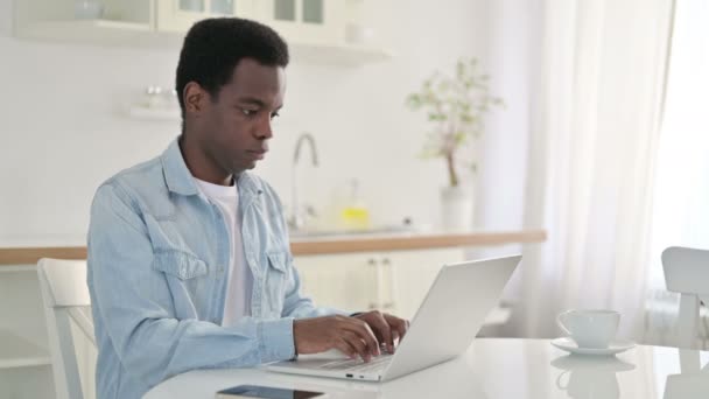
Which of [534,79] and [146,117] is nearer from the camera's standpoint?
[146,117]

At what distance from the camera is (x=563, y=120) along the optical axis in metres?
3.90

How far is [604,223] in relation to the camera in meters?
3.73

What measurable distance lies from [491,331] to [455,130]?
2.83 ft

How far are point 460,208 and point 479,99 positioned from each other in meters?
0.62

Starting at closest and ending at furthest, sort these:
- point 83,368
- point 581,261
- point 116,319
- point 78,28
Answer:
point 116,319 < point 83,368 < point 78,28 < point 581,261

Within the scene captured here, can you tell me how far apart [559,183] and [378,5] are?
1039 millimetres

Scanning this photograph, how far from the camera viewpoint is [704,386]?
4.35 feet

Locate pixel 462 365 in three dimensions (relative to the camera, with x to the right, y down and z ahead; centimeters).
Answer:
(16, 24, 146)

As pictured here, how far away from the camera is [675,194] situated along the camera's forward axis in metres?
3.47

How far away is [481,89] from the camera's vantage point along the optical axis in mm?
4289

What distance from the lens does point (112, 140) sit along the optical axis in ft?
11.2

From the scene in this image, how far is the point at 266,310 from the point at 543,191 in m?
2.44

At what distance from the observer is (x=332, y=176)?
13.0ft

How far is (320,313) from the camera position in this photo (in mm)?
1778

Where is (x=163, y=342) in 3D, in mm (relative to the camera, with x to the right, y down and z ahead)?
(-269, 202, 1414)

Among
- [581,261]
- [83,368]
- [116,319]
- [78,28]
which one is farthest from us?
[581,261]

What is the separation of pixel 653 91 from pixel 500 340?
211cm

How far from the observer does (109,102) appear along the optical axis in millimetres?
3402

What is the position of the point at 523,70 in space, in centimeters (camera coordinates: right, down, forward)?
(70, -54, 418)

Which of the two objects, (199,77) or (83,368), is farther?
(83,368)

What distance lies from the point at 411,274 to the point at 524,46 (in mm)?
1310

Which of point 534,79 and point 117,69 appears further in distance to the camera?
point 534,79
